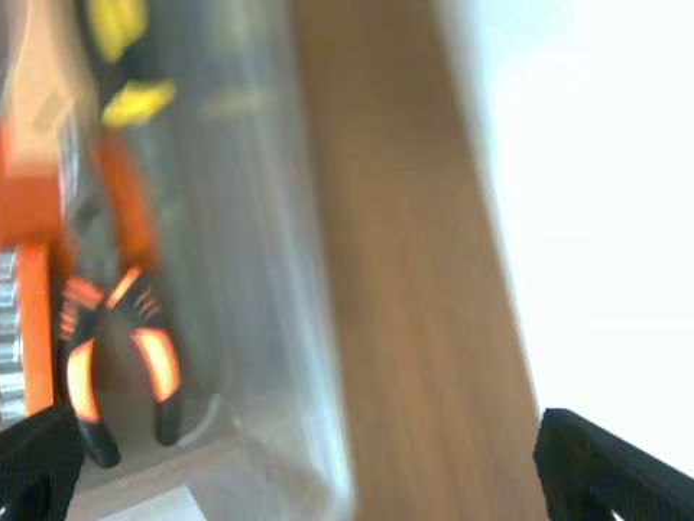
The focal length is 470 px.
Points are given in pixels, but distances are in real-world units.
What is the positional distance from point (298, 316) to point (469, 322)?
0.152m

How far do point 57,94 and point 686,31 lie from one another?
0.328 metres

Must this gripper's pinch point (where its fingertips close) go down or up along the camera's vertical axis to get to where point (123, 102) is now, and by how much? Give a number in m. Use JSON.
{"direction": "up", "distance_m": 0.117}

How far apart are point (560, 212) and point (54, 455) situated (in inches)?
13.70

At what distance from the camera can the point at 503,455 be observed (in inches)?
15.45

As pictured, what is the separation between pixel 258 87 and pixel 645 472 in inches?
11.01

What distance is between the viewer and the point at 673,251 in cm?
30.1

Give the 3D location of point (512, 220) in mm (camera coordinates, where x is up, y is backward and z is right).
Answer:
(32, -387, 131)

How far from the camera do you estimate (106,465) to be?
0.227 metres

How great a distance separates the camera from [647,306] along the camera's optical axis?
32.3 centimetres

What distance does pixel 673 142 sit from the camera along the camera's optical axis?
285mm

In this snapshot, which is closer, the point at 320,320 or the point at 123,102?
the point at 123,102

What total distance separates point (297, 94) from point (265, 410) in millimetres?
202

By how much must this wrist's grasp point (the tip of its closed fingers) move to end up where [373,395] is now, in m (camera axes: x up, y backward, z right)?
(-0.059, -0.232, 0.026)

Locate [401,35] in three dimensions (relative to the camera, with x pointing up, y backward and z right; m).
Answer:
(0.171, -0.359, 0.040)

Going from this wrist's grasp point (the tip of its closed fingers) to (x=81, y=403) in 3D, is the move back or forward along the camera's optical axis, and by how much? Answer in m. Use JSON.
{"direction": "forward", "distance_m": 0.115}

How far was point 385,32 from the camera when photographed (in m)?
0.351

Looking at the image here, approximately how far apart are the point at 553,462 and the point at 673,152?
10.43 inches

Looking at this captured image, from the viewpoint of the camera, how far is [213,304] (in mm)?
268

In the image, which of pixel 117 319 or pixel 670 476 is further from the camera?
pixel 117 319

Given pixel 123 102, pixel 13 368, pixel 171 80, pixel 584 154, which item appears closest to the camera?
pixel 13 368

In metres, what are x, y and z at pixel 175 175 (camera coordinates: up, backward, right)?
(0.048, -0.260, -0.098)

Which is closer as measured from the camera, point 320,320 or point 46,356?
point 46,356

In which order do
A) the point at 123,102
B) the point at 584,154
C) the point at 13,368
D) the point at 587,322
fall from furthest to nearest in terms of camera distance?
the point at 587,322 > the point at 584,154 > the point at 123,102 > the point at 13,368

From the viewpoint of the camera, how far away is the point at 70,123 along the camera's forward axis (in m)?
0.216

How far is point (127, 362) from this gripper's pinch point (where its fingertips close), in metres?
0.182

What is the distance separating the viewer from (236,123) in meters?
0.282
